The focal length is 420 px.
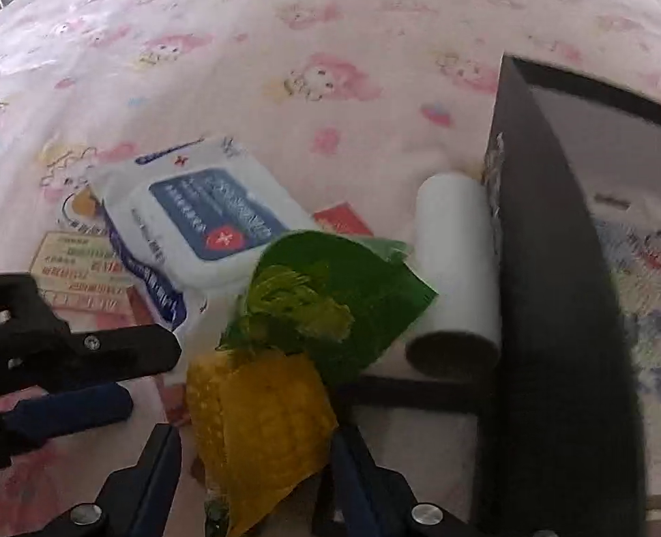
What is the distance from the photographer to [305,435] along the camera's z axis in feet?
0.378

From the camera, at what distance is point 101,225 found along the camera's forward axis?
0.229 m

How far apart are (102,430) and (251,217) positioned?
0.119 m

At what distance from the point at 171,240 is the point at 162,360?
61 mm

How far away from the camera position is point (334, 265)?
0.127 meters

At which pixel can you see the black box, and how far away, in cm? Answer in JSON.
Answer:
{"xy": [554, 282], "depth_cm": 12.8}

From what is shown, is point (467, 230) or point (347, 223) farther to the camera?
point (347, 223)

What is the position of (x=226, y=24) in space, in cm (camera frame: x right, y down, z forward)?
(-10.5, -28.6, 41.8)

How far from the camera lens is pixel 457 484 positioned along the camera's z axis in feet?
0.501

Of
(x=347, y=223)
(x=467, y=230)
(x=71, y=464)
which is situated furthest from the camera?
(x=347, y=223)

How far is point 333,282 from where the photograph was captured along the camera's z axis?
0.127 metres

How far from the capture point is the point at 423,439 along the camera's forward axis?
6.48 inches

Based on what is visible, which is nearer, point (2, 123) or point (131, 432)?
point (131, 432)

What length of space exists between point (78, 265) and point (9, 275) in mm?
148

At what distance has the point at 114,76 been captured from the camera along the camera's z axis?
0.355 metres

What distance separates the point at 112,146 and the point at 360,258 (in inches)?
9.75

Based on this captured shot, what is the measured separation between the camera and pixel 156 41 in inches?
16.04

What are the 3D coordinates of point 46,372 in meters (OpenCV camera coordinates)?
(-0.080, 0.028, 0.097)

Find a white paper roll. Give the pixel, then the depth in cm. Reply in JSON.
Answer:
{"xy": [455, 275], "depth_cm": 17.3}
